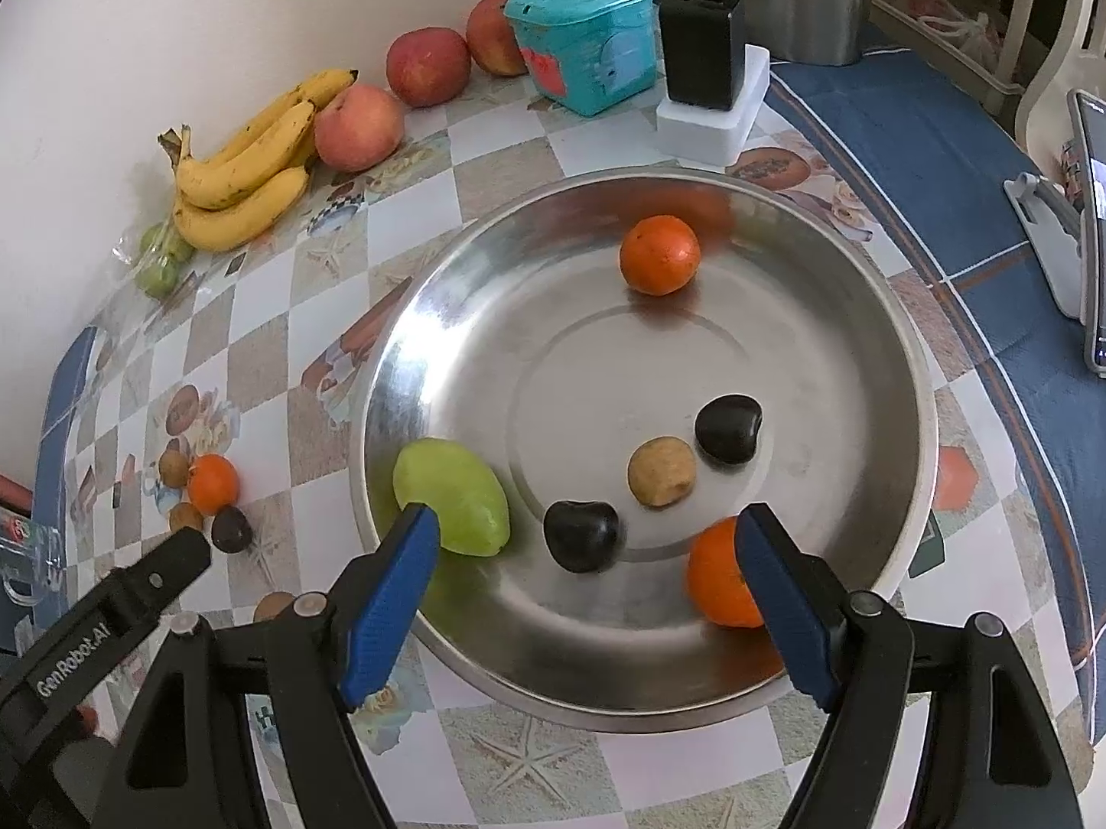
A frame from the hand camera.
Which of the small brown fruit at [660, 470] or the black charger has the larger y coordinate if y increases upward in the image?

The black charger.

Which piece, left or right, would the black charger land in if the picture were sliced top to bottom at a point between the green fruit at [453, 508] and the black charger?

Right.

If a person described the black charger as being to the left of the green fruit at [453, 508] here, did they make an error?

Yes.

